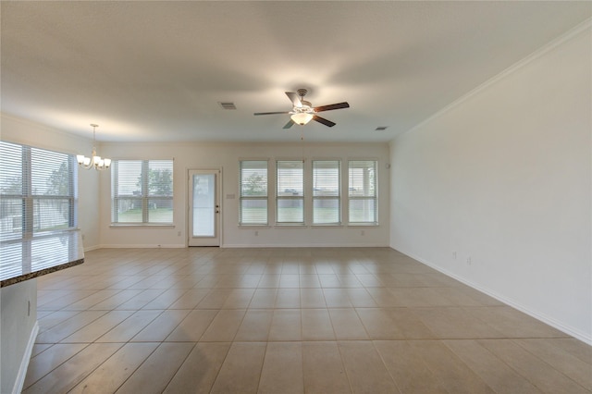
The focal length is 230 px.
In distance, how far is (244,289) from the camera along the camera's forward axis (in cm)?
334

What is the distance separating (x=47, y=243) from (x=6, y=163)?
3975 millimetres

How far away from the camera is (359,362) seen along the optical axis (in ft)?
6.18

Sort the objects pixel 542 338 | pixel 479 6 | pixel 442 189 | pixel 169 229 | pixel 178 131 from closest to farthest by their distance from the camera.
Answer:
pixel 479 6 → pixel 542 338 → pixel 442 189 → pixel 178 131 → pixel 169 229

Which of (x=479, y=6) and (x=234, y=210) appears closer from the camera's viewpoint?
(x=479, y=6)

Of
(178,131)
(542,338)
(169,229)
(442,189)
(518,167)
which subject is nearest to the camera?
(542,338)

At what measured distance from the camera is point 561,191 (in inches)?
88.9

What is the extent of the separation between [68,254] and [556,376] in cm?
349

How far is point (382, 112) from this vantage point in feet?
13.2

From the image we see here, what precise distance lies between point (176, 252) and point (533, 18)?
6.70 metres

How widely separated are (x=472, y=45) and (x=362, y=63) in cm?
103

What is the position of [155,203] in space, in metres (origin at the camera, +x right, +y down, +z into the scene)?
(-3.73, 0.16, 6.25)

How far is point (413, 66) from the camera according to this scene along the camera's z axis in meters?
2.62

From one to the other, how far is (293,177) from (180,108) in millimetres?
3191

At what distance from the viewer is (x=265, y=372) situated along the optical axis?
1.78m

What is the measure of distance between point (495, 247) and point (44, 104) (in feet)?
22.3

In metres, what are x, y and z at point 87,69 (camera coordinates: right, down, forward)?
(-2.37, -1.45, 2.67)

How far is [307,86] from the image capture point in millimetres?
3055

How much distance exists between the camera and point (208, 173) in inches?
247

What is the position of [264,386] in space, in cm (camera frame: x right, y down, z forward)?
(-22, 133, 165)

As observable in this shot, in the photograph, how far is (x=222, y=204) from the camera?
20.5ft

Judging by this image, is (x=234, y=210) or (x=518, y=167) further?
(x=234, y=210)

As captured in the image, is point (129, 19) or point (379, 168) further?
point (379, 168)
